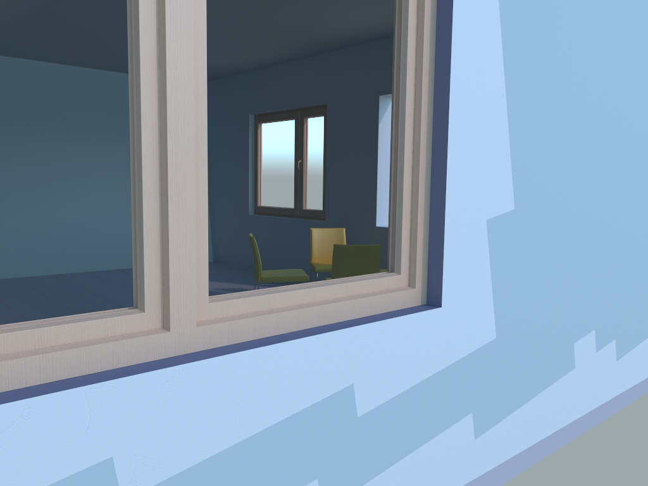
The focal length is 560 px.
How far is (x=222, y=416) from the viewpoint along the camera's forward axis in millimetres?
1379

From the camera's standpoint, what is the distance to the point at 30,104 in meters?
6.48

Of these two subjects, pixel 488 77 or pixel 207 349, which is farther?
pixel 488 77

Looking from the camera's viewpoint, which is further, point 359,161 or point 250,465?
point 359,161

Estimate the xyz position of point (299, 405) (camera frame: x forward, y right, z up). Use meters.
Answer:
(1.54, -0.07, -0.45)

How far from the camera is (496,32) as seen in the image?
200 cm

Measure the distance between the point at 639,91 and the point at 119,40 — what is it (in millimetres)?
4670

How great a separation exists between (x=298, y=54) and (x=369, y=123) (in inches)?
47.8

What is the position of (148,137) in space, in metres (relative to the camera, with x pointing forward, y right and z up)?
(1.29, -0.40, 0.24)

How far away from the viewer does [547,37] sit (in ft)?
7.36

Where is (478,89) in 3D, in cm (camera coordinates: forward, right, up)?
(196, 54, 54)

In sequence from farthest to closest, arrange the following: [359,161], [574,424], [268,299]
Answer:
1. [359,161]
2. [574,424]
3. [268,299]

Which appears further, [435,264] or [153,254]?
[435,264]

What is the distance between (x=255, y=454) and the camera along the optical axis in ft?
4.78

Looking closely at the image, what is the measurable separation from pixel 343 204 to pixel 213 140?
276 centimetres

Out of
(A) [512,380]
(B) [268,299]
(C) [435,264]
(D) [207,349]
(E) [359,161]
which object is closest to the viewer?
(D) [207,349]

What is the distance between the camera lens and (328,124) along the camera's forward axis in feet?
19.6

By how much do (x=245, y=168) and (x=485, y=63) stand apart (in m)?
5.47

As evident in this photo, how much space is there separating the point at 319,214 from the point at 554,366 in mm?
3965

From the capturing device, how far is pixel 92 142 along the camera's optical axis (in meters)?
6.93

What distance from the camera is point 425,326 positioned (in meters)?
1.89

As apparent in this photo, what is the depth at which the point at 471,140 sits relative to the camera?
1.96m

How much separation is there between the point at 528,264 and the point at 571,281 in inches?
16.3
